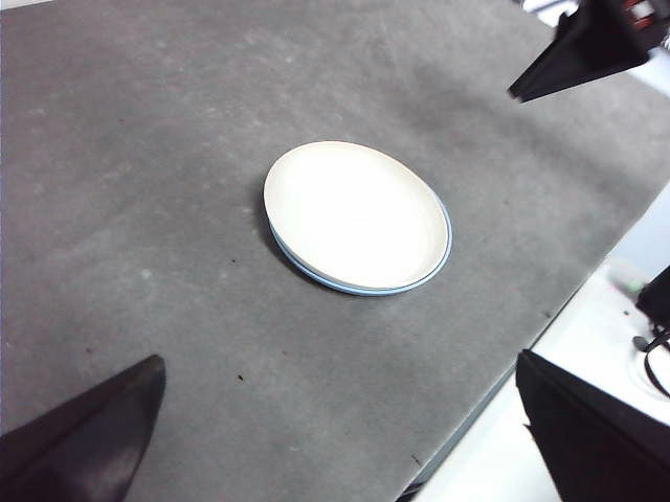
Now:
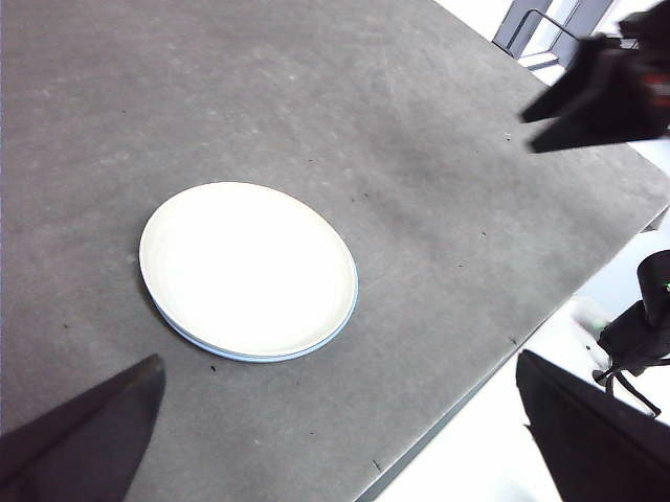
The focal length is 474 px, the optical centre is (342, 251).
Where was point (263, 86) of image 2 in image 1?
[260, 73]
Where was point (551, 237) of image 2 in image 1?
[577, 198]
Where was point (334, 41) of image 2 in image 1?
[329, 13]
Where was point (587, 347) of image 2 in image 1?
[625, 313]
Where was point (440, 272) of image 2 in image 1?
[463, 250]
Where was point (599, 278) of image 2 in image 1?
[632, 236]
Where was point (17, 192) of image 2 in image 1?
[25, 220]
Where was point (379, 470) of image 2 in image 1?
[419, 465]
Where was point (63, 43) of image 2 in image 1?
[52, 56]
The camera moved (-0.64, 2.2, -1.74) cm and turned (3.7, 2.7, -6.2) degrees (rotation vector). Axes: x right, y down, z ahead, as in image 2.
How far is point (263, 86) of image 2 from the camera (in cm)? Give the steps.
Same point in image 1: (260, 73)
Lens distortion: small
Without the rotation = (260, 73) rotated by (-3.7, -2.7, 6.2) degrees = (257, 97)
Shift in y = 97 - 86 = 11 px
Pixels from centre = 97 - 251 = -154 px
Depth = (focal length * move down - pixels from centre * move ahead) / shift = (474 * 2.2 - (-154) * (-1.74)) / 11 = (1042.8 - 267.96) / 11 = 774.84 / 11 = 70.4 cm
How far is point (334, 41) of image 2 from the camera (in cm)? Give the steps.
Same point in image 1: (329, 13)
Lens distortion: small
Without the rotation = (329, 13) rotated by (-3.7, -2.7, 6.2) degrees = (331, 49)
Shift in y = 49 - 41 = 8 px, too small to triangulate
Estimated depth ~ 85.8 cm
